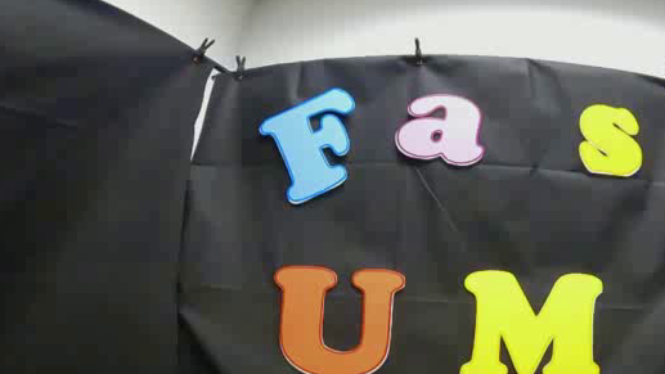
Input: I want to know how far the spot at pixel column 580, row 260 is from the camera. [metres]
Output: About 0.796 metres.
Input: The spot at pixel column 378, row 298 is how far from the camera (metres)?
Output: Depth: 0.875 metres.
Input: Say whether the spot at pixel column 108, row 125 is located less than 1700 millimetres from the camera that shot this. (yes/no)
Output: Yes.
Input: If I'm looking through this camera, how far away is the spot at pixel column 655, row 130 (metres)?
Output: Its depth is about 0.872 metres.
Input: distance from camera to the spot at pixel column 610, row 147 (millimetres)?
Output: About 887 millimetres from the camera.
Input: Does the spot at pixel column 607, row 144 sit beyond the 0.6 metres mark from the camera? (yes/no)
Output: Yes.
